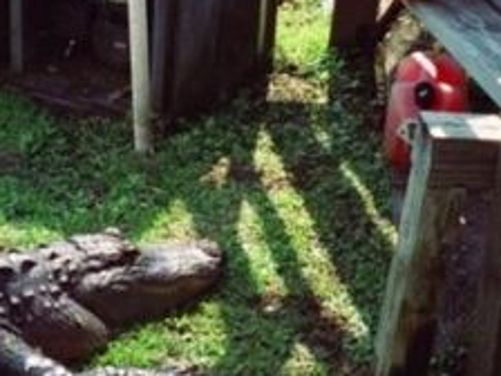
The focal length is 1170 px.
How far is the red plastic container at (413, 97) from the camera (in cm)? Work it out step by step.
Opposite edges: (408, 54), (407, 168)
Physical size ≈ 35.0 cm
Apparent size = √((408 − 407)² + (168 − 54)²) = 114 px
Depth = focal length × physical size ÷ apparent size = 1170 × 35.0 ÷ 114 = 359.2 cm
